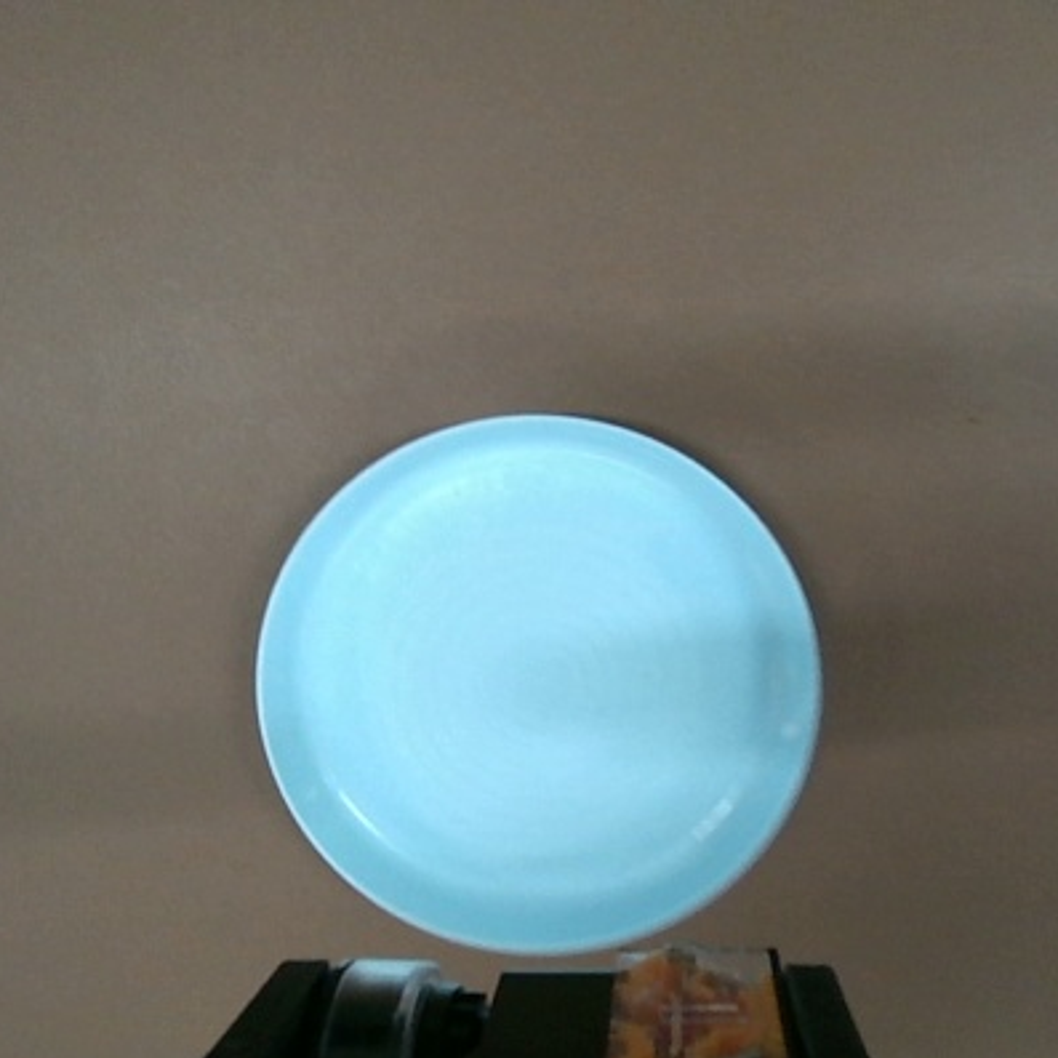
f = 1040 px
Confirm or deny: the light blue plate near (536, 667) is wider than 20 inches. no
